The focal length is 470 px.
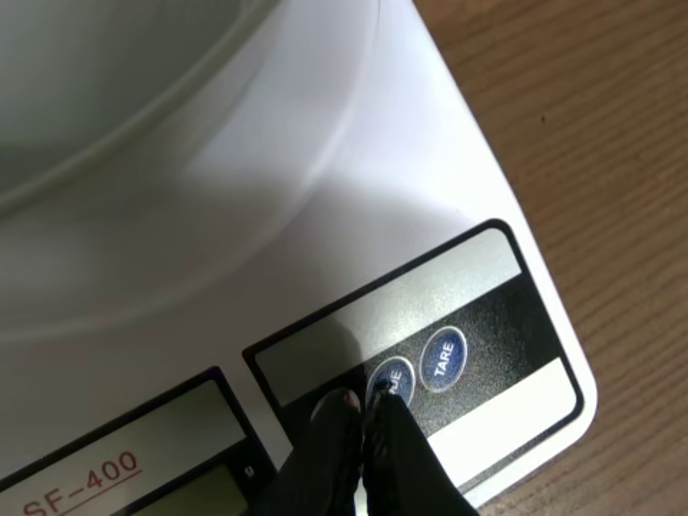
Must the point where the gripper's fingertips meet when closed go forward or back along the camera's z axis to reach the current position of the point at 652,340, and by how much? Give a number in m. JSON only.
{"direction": "forward", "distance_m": 0.040}

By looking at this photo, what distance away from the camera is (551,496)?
127mm

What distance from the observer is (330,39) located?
103 millimetres

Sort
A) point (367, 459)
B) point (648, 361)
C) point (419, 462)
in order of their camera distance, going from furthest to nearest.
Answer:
point (648, 361), point (367, 459), point (419, 462)

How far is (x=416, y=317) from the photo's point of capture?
107 mm

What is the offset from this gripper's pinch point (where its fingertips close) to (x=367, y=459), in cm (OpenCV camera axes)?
(0.1, 0.5, -0.6)

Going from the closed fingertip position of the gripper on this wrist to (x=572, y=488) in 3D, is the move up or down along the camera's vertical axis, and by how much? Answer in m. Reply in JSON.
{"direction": "down", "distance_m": 0.032}

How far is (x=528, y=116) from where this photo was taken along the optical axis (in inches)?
5.40

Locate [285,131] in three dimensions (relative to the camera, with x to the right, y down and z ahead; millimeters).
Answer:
(-12, -27, 101)

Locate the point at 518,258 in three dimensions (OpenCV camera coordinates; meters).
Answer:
(0.042, 0.000, 0.111)

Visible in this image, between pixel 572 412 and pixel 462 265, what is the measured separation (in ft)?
0.158

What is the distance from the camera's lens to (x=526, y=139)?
136 millimetres

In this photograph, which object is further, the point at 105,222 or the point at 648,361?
the point at 648,361

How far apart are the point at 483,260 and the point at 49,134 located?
100mm

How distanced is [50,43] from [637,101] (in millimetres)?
162

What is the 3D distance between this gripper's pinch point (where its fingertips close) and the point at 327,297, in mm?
27

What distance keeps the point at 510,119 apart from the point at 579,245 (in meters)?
0.043

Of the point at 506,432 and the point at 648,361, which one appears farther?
the point at 648,361

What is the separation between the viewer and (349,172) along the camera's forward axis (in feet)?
0.342

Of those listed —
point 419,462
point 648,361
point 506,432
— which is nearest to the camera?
point 419,462

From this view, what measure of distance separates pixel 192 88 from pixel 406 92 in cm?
4.7

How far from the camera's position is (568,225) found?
0.135m

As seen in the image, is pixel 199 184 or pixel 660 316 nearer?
pixel 199 184

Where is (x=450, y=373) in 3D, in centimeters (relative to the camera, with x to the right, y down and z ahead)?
(2.5, 2.7, 10.8)

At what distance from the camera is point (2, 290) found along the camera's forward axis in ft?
0.301

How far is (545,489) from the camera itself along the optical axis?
127mm

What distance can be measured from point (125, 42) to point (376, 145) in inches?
2.37
